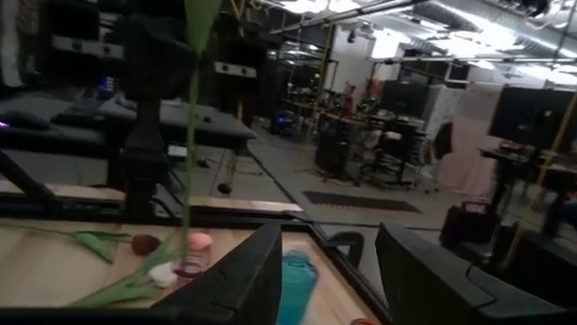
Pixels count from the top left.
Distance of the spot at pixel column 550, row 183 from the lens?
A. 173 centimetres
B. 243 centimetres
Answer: B
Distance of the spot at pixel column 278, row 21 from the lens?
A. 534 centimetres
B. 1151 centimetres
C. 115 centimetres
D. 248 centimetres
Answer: A
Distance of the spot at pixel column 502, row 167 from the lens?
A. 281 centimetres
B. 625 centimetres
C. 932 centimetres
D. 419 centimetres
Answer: A
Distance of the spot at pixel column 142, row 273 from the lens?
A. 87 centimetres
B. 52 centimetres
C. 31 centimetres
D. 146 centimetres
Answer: B
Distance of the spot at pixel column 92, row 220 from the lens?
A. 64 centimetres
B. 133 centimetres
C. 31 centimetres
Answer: A
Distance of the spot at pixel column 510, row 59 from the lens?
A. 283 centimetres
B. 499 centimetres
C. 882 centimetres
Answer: B
